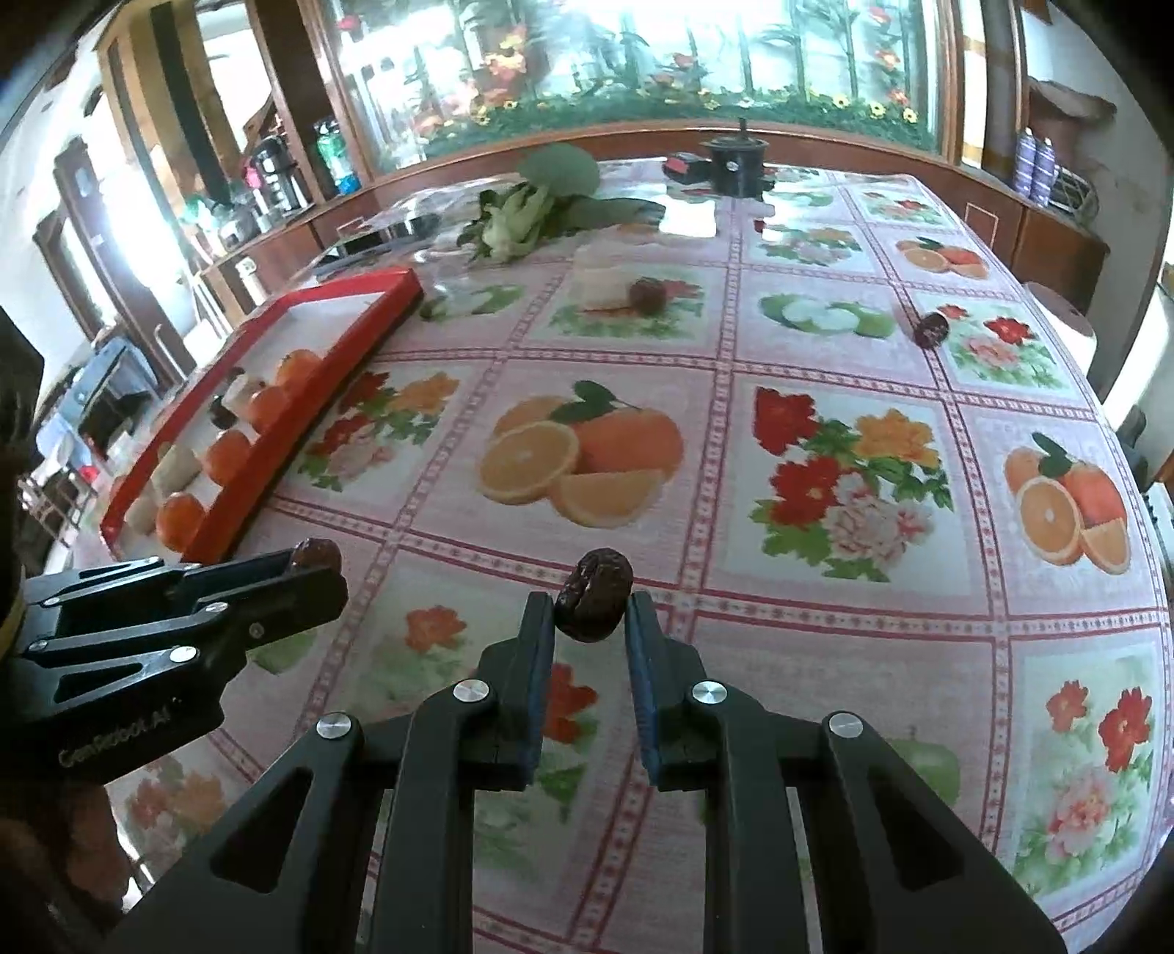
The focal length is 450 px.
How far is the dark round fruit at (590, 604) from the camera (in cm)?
12.7
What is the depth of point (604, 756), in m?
0.12
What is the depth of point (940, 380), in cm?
17.6
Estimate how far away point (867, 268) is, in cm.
25.3
